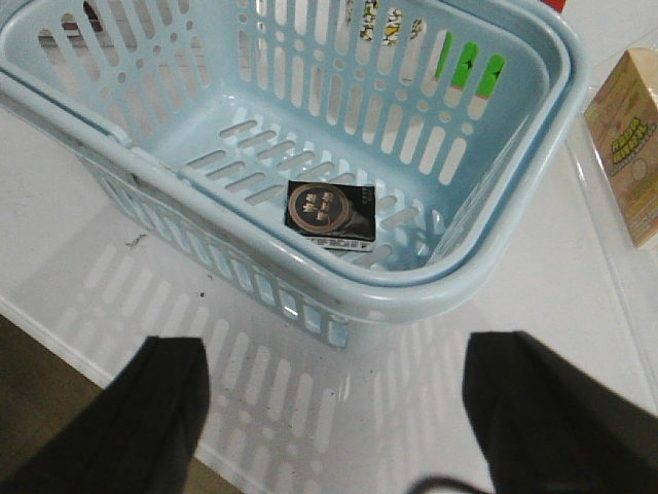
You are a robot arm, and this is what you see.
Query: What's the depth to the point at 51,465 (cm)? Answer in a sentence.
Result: The point at 51,465 appears at a camera distance of 7.2 cm.
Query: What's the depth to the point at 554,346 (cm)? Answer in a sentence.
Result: The point at 554,346 appears at a camera distance of 39.5 cm.
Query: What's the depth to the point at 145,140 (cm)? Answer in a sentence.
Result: The point at 145,140 appears at a camera distance of 43.7 cm.
